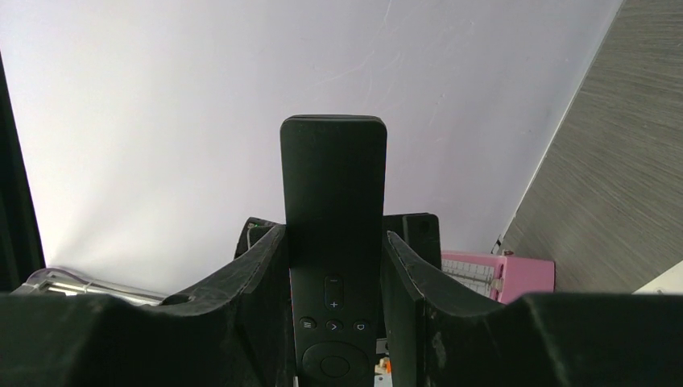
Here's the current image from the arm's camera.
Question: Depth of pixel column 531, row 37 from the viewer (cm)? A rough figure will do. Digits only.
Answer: 54

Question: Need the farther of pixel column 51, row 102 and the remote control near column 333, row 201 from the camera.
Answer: pixel column 51, row 102

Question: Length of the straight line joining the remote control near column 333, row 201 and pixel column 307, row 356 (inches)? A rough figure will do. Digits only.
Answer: 3

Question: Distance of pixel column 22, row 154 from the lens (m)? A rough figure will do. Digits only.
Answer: 0.69

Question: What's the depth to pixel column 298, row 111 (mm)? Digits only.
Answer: 617

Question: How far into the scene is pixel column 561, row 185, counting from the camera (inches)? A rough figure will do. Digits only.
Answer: 19

